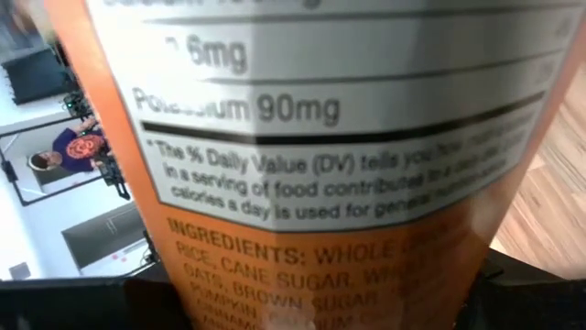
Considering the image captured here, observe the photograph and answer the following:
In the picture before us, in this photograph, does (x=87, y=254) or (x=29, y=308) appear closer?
(x=29, y=308)

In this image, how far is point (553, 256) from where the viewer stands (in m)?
0.271

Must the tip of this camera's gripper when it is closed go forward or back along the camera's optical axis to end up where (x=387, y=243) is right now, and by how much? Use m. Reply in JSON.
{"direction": "back", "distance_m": 0.065}

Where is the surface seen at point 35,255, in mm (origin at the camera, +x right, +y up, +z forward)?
(-2092, -696, 2353)

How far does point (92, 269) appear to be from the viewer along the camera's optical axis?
8.440 ft

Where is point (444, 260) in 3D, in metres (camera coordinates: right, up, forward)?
(0.026, -0.016, 0.052)

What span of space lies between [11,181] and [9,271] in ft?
2.259

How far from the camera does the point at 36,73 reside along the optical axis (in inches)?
102.31

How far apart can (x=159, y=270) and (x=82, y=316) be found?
0.026 metres

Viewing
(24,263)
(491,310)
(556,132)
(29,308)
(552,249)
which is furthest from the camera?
(24,263)

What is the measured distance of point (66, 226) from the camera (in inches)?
97.09

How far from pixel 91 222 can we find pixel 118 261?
428 millimetres

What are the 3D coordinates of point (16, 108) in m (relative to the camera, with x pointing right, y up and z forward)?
(-2.351, 0.504, 2.472)

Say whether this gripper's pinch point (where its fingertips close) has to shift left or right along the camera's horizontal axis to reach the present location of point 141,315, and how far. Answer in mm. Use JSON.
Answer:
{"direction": "left", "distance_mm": 31}

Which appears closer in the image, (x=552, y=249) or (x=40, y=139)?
(x=552, y=249)

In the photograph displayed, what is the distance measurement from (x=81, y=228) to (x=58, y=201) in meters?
0.292

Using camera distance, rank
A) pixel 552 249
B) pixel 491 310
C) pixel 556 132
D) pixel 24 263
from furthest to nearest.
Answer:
pixel 24 263, pixel 552 249, pixel 556 132, pixel 491 310

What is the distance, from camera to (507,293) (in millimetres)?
52

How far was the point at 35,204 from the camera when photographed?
7.708 ft

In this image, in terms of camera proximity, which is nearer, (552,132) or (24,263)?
(552,132)

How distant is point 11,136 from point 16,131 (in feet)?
0.164

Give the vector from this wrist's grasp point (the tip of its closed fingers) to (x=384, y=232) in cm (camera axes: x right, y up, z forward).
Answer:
(0.3, 1.0, -6.7)

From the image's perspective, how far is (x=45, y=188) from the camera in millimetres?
2375

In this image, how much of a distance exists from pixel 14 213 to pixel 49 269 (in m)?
0.524

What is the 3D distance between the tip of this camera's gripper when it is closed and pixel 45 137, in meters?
3.101

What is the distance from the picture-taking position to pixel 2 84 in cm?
250.2

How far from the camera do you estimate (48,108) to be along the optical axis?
2538mm
